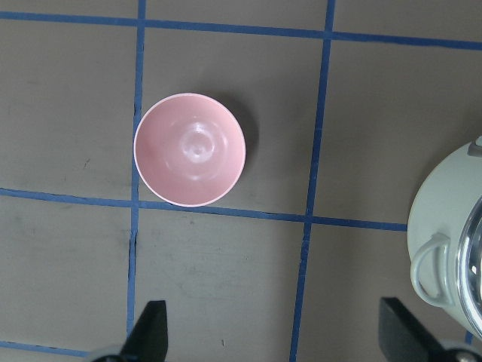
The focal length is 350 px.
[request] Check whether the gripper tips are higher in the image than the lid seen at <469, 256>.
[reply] No.
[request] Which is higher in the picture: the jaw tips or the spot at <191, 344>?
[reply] The jaw tips are higher in the picture.
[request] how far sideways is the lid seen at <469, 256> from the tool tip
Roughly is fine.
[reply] 8 inches right to line up with the lid seen at <469, 256>.
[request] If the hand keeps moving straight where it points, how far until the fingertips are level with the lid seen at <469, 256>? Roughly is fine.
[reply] Around 7 inches forward.
